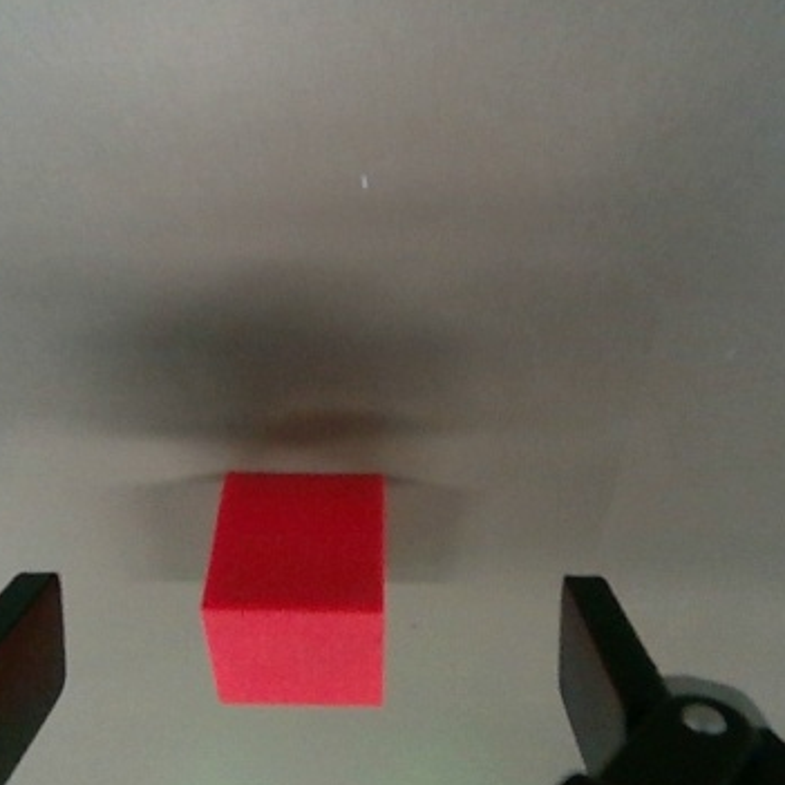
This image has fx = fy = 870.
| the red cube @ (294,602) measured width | 36 mm |
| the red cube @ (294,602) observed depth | 174 mm |
